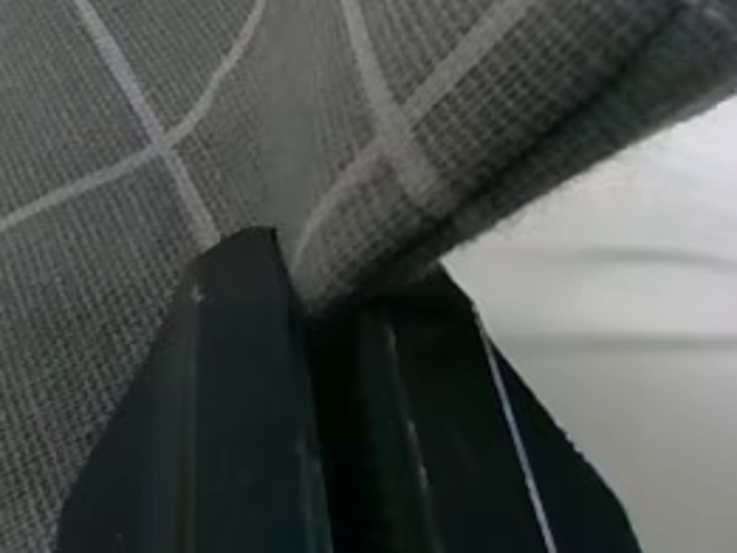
[request] Check whether the distance from the camera to point (326, 317) exceeds 60 millimeters.
[reply] Yep.
[request] What is the Euclidean distance between point (204, 119) and point (492, 190), in millimeters?
[reply] 48 millimeters.
[request] What is the distance between the camera and point (492, 190), in millimeters?
[reply] 73 millimeters.
[request] From where this photo was taken, how far away is point (204, 119), in millimeters?
[reply] 113 millimeters.
